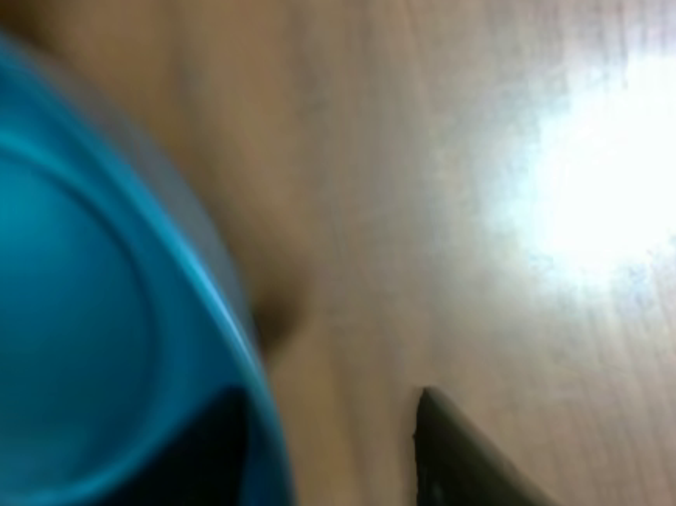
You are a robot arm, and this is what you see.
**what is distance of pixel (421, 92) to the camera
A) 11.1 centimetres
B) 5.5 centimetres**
A

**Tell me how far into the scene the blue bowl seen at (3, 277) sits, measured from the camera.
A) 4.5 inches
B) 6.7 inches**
A

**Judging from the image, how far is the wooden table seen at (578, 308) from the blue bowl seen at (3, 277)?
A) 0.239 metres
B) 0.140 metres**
B

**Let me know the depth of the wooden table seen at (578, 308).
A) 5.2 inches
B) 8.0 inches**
A

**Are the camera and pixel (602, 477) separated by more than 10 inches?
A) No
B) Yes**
A

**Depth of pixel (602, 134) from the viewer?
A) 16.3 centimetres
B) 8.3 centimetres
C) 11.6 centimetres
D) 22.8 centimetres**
C

